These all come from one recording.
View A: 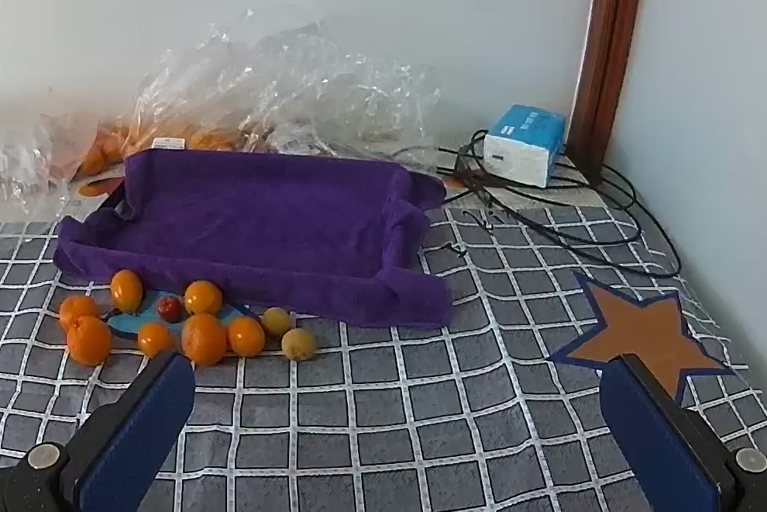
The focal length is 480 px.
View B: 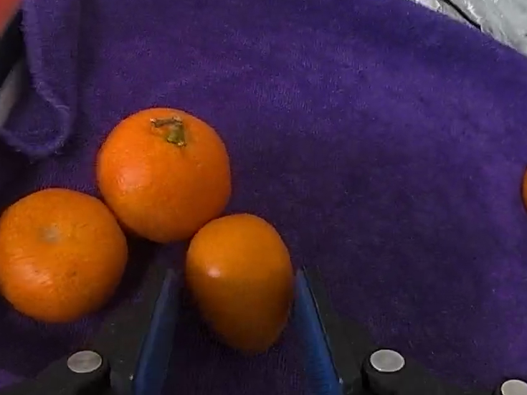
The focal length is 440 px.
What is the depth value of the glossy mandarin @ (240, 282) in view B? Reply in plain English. The camera sees the glossy mandarin @ (240, 282) in view B at a depth of 0.109m.
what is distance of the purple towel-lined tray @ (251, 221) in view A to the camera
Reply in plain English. The estimated depth of the purple towel-lined tray @ (251, 221) in view A from the camera is 0.504m.
